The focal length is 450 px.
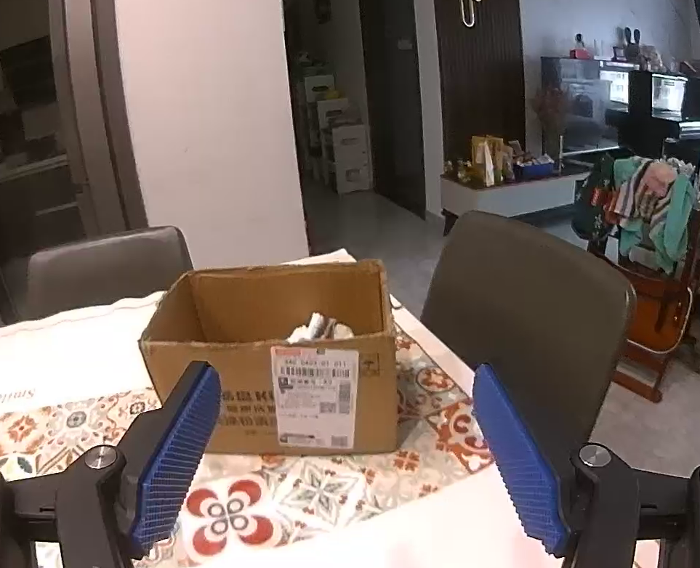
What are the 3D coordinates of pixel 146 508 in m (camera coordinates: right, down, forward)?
(-0.039, 0.045, 0.074)

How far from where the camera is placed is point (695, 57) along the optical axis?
303.1 centimetres

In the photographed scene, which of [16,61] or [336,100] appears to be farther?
[336,100]

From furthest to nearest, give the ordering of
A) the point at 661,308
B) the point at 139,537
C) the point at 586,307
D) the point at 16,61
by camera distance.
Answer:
the point at 16,61 > the point at 661,308 > the point at 586,307 > the point at 139,537

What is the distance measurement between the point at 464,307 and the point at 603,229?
2.945 feet

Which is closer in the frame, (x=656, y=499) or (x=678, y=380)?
(x=656, y=499)

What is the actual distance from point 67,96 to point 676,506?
1.923 metres

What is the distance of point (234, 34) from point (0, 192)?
2.733 m

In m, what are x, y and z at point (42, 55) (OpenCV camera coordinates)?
(-2.413, -1.728, 2.552)

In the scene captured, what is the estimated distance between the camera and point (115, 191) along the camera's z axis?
147.6cm

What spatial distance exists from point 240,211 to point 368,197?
7.297 feet

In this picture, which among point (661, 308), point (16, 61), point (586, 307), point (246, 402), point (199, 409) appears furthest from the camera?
point (16, 61)

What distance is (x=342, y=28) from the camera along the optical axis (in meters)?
3.455

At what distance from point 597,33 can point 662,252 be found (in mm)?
2499

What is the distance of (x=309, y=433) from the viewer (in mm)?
412

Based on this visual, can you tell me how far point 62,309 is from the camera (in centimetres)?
75.7

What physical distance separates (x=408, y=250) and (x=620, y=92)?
2.167 m

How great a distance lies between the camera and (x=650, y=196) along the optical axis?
3.591ft

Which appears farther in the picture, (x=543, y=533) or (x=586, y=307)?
(x=586, y=307)

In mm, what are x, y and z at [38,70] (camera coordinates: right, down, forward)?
(-2460, -1623, 2593)

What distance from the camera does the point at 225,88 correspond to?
4.558ft

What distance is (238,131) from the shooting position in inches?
57.84

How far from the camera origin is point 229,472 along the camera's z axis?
415mm
